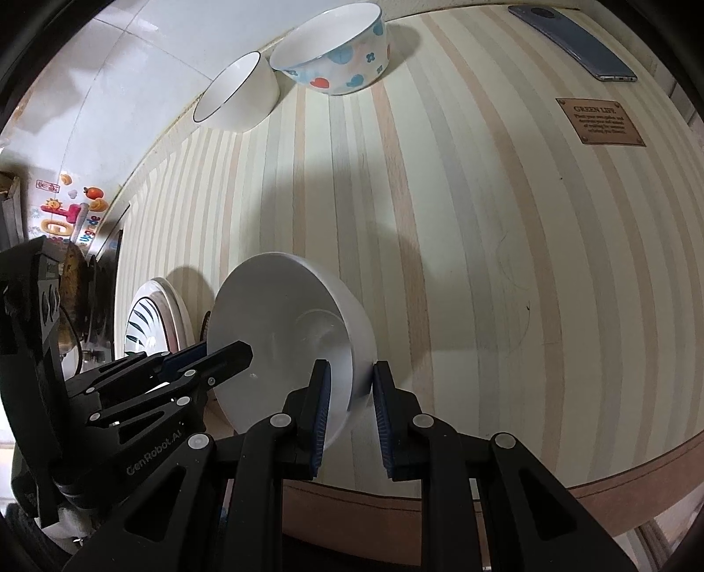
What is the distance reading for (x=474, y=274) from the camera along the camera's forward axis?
141 millimetres

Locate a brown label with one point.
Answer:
[601,121]

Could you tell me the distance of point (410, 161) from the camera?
0.16 meters

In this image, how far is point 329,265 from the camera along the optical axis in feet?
0.60

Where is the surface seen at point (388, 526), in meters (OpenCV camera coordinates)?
(0.026, 0.164, 0.146)

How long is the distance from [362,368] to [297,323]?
0.08 metres

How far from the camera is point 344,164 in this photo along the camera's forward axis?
0.19m

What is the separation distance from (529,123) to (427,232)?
112 millimetres

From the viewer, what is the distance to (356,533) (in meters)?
0.16

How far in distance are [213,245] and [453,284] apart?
0.750ft

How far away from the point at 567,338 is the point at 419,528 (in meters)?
0.16

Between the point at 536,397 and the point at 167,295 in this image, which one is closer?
the point at 536,397

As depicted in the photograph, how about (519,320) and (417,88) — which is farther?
(417,88)

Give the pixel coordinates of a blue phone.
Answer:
[572,42]

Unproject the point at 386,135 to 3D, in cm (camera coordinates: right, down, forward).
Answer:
(2.5, -12.1, 17.3)

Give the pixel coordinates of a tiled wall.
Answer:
(145, 57)

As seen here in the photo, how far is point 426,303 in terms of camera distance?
0.15 metres

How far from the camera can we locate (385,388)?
0.09 m

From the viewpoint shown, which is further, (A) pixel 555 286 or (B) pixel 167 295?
(B) pixel 167 295

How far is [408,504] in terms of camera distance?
143 mm
